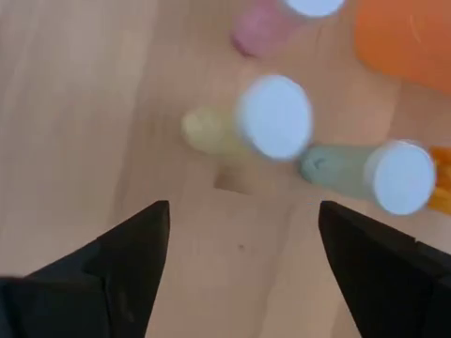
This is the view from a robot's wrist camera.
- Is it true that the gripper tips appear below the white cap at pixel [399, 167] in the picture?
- yes
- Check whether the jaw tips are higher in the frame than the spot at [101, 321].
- yes
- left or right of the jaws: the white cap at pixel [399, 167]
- right
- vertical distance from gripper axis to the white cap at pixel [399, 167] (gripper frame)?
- 0.018 meters up
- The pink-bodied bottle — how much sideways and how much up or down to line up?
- 0.009 meters right, then 0.068 meters up
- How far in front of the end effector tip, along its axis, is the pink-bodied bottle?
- 0.025 meters
